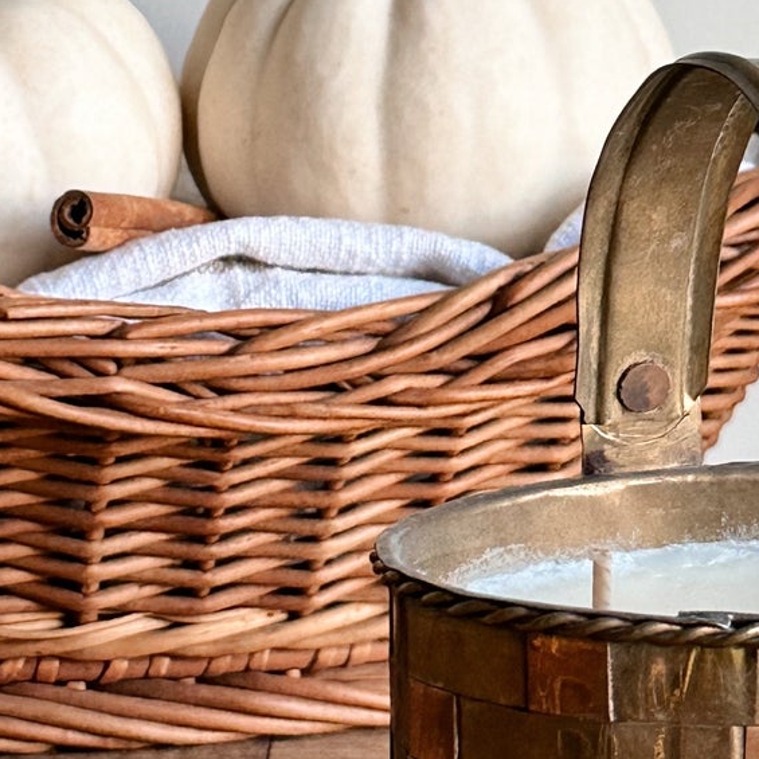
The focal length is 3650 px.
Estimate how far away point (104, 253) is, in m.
0.64
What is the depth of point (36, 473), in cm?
60.9
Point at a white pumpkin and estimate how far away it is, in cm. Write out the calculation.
Location: (411, 65)
Endpoints: (188, 54), (654, 69)
Size in pixels = √((654 - 188)² + (69 - 54)²) = 466 px
Actual size ≈ 8.7 cm
Distance = focal length × actual size / size in pixels = 3650 × 8.7 / 466 = 68.1 cm
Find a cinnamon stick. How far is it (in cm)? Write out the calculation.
Location: (116, 219)
Endpoints: (51, 222), (211, 214)
Size in pixels = √((211 - 51)² + (222 - 214)²) = 160 px
Actual size ≈ 2.8 cm
Distance = focal length × actual size / size in pixels = 3650 × 2.8 / 160 = 63.9 cm
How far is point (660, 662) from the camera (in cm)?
43.5
